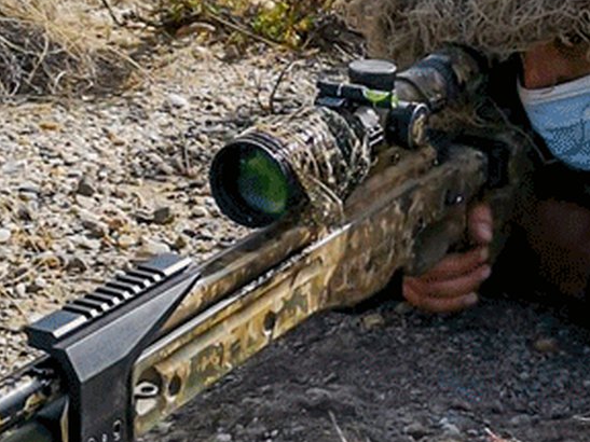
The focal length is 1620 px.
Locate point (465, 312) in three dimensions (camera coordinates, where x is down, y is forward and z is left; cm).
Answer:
(21, 367, -39)

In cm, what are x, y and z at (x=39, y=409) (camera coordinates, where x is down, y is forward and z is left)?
(26, 230, 36)

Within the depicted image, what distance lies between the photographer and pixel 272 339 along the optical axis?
2.78 meters

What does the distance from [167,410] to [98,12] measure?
9.54 feet

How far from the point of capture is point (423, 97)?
3.17m

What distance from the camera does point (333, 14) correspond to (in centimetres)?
517

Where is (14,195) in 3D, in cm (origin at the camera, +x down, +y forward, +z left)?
(-6, 412, 70)

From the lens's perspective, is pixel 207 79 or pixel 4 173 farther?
pixel 207 79

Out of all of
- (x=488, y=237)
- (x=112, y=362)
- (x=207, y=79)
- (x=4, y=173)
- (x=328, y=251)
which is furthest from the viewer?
(x=207, y=79)

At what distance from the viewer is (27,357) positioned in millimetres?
3509

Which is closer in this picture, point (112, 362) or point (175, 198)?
point (112, 362)

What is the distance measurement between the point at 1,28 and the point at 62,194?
2.78 ft

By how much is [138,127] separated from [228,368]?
202 cm

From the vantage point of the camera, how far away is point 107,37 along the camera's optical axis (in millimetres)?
5150

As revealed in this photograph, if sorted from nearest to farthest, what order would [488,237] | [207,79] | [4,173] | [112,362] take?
1. [112,362]
2. [488,237]
3. [4,173]
4. [207,79]

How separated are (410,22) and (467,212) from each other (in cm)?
43

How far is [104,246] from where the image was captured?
400cm

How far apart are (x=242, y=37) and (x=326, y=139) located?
8.44 feet

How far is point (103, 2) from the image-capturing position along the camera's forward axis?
5119 mm

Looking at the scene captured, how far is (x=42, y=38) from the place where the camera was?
485 centimetres

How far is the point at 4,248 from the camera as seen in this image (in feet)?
12.8

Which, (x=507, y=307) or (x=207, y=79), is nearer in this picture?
(x=507, y=307)

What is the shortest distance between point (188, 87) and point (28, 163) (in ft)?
2.57
